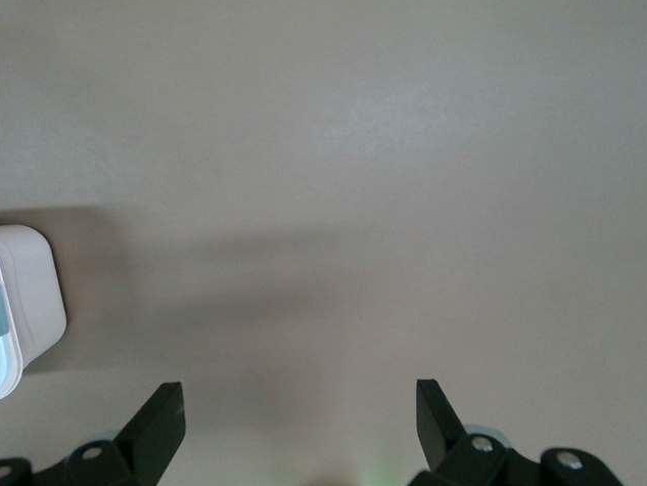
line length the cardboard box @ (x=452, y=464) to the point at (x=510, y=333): Not in frame
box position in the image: (x=24, y=304)
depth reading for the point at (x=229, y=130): 575 mm
